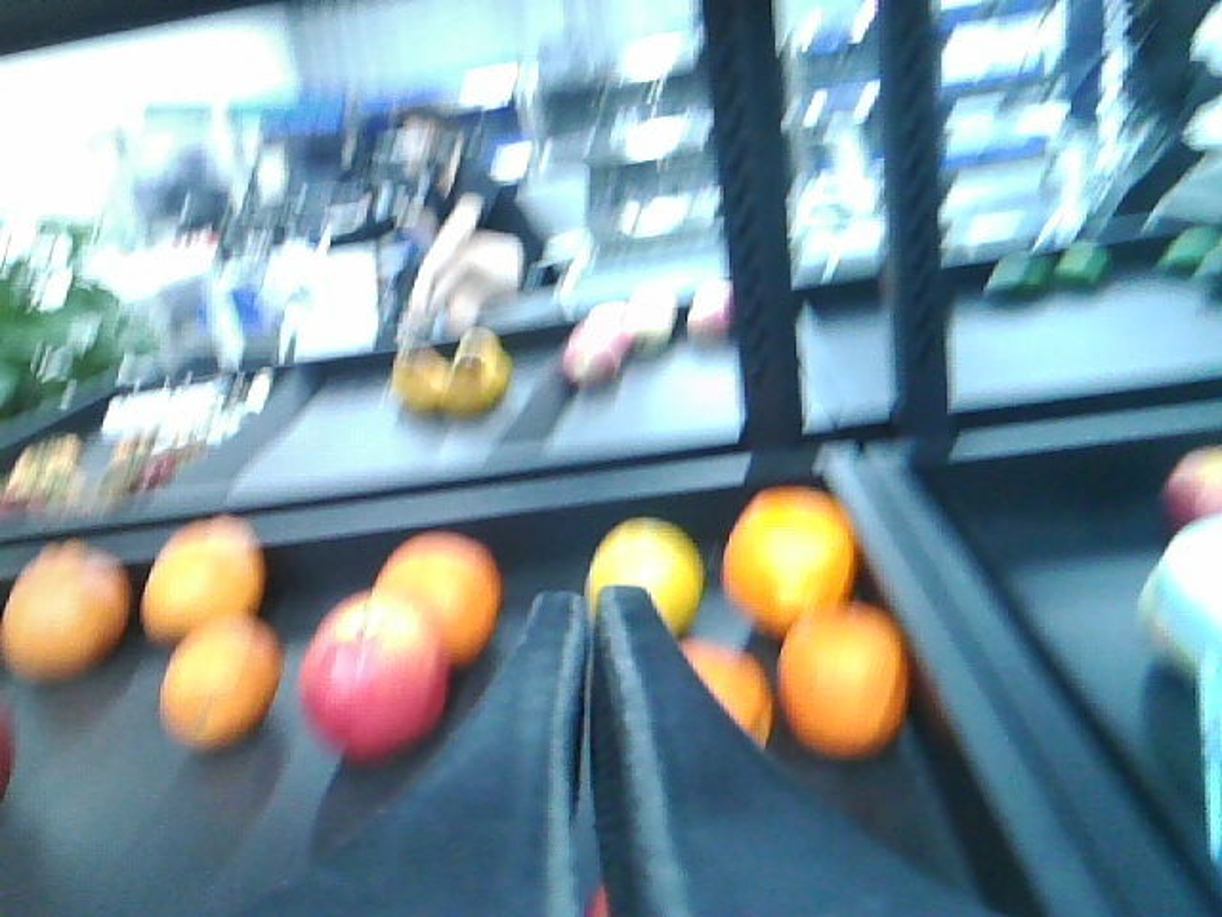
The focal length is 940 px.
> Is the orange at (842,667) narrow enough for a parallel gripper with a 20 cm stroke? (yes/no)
yes
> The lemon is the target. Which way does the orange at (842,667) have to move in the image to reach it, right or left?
left
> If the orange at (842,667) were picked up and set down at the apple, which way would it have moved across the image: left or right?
left
